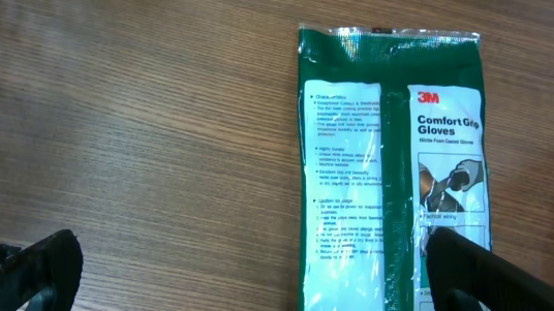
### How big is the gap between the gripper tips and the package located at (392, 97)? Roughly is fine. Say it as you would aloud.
seventeen centimetres

